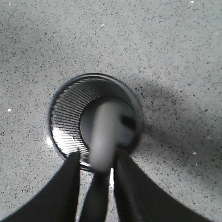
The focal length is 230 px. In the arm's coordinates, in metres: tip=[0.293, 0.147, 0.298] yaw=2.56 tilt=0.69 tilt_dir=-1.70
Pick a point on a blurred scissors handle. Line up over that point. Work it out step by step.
Blurred scissors handle: pixel (105, 133)
Where the gripper would land: (98, 167)
Error right in the image ≈ 0.006 m
Error up in the image ≈ 0.017 m
Image right, in the arm's axes = (cos(yaw), sin(yaw)) = (cos(2.56), sin(2.56)) = (-0.836, 0.549)
Image up, in the arm's axes = (-sin(yaw), cos(yaw)) = (-0.549, -0.836)
Move = error right * image right + error up * image up = 0.006 * (-0.836, 0.549) + 0.017 * (-0.549, -0.836) = (-0.014, -0.011) m
New position = tip + move = (0.293, 0.147) + (-0.014, -0.011) = (0.279, 0.136) m
Length of the move = sqrt((-0.014)^2 + (-0.011)^2) = 0.018 m
Lined up before moving (within 0.02 m)? 0.018 < 0.02, so yes
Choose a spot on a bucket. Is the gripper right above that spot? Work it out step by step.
Bucket: pixel (68, 120)
Where the gripper would land: (98, 167)
Error right in the image ≈ -0.077 m
Error up in the image ≈ 0.051 m
Image right, in the arm's axes = (cos(yaw), sin(yaw)) = (cos(2.56), sin(2.56)) = (-0.836, 0.549)
Image up, in the arm's axes = (-sin(yaw), cos(yaw)) = (-0.549, -0.836)
Move = error right * image right + error up * image up = -0.077 * (-0.836, 0.549) + 0.051 * (-0.549, -0.836) = (0.036, -0.085) m
New position = tip + move = (0.293, 0.147) + (0.036, -0.085) = (0.329, 0.062) m
Length of the move = sqrt(0.036^2 + (-0.085)^2) = 0.092 m
Lined up (within 0.02 m)? 0.092 >= 0.02, so no
